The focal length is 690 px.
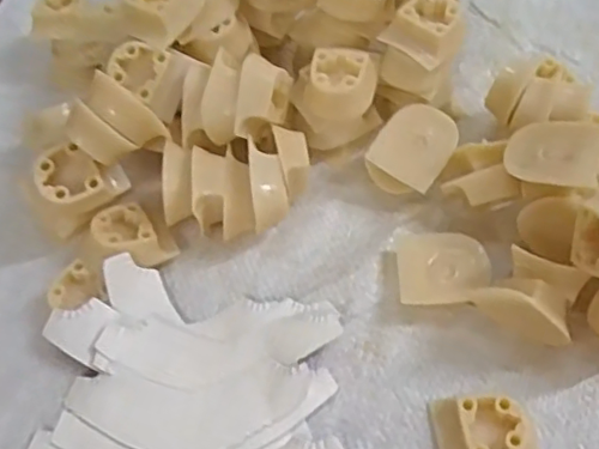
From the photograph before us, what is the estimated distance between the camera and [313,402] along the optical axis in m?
0.340

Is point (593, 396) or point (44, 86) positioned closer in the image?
point (593, 396)

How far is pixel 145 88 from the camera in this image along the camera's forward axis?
1.217 feet

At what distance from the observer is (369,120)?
1.317 ft

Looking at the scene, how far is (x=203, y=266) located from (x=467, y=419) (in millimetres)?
158

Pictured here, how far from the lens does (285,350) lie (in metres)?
0.343

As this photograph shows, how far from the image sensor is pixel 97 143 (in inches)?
13.78

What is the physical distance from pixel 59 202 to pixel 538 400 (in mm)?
255

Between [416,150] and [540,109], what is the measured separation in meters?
0.071

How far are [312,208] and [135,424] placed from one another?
5.68 inches

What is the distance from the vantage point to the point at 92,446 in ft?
1.091

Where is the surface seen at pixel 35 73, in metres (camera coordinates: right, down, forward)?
(-0.172, -0.099, 0.454)

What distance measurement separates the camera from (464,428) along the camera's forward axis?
0.320 metres

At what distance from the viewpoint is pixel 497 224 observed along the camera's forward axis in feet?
1.275

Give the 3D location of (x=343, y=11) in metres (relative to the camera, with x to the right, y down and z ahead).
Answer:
(0.026, -0.125, 0.396)

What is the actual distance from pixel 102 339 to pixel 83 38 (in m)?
0.191

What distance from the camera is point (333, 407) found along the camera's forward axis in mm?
342

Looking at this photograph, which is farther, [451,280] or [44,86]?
[44,86]

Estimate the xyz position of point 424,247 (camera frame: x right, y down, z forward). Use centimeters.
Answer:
(6.7, 1.1, 36.6)

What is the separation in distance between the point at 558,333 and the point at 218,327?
0.167 meters
